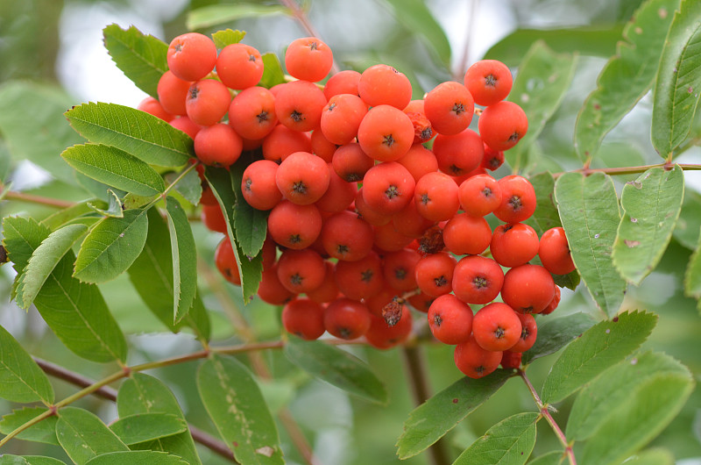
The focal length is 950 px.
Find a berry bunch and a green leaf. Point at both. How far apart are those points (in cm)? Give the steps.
Berry bunch: at (371, 195), depth ≈ 17.6 cm
Green leaf: at (591, 232), depth ≈ 17.3 cm
Gap across the image ≈ 4.1 cm
Depth gap = 17.6 - 17.3 = 0.3 cm
Total distance = √(gap across the image² + depth gap²) = √(4.1² + 0.3²) = 4.1 cm
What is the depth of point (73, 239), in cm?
18.1
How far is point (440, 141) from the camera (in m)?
0.187
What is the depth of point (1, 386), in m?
0.184
